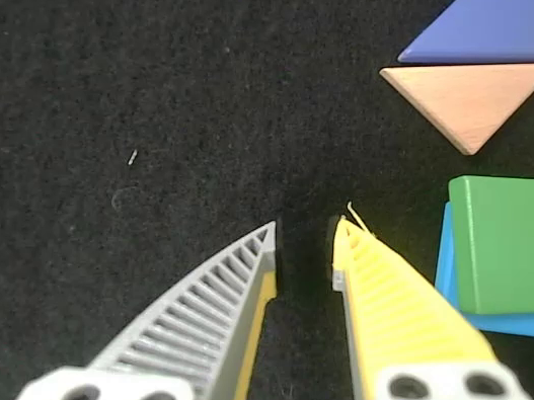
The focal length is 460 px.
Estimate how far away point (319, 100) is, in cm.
13.4
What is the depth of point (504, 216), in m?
0.124
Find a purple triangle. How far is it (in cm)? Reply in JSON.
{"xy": [511, 10], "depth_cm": 12.8}
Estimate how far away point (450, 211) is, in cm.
13.2
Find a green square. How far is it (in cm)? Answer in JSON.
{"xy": [515, 244], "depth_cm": 12.3}
